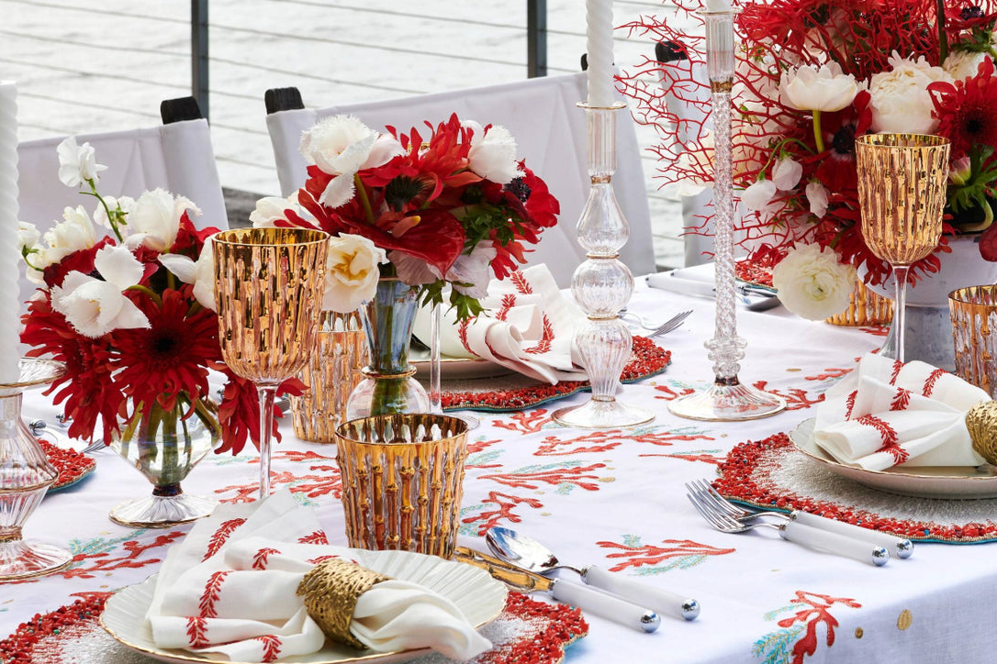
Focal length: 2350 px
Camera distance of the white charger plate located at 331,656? 1.49 meters
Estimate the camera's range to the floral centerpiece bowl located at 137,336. 1.74 meters
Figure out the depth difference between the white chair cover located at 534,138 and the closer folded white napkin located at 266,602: 1.50 meters
